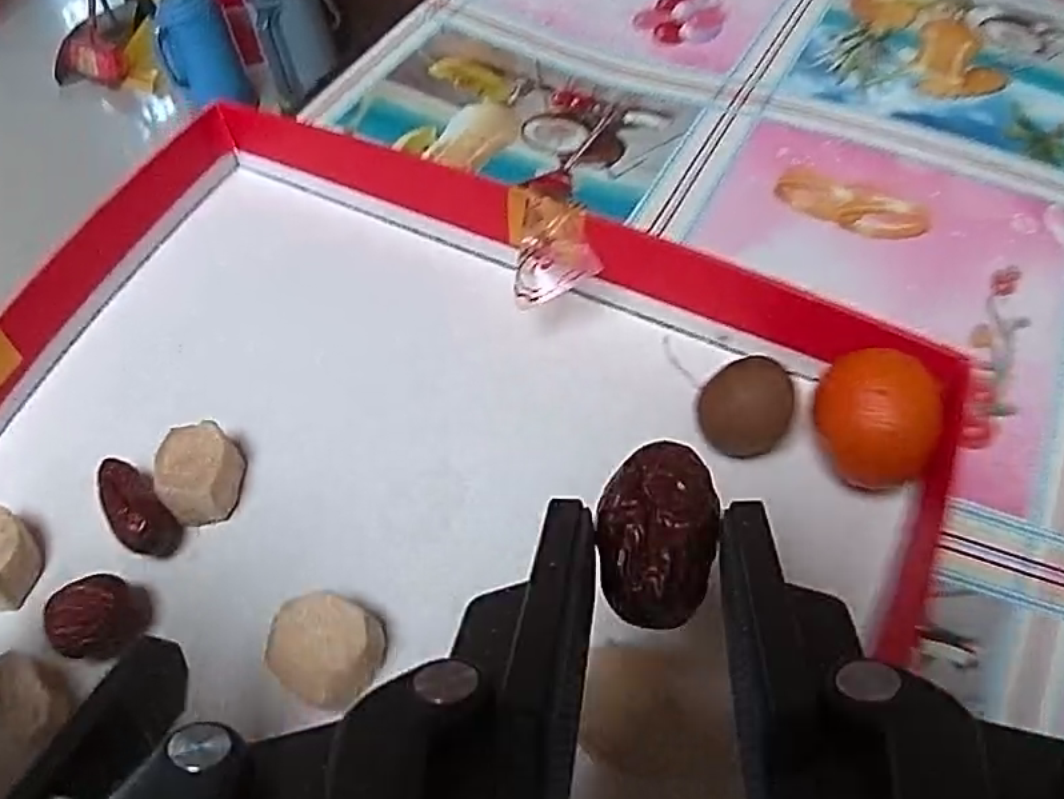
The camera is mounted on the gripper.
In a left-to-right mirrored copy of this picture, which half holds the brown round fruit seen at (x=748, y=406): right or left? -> Left.
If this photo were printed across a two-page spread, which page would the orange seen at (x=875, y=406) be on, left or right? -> Right.
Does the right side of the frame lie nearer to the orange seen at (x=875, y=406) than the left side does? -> Yes.
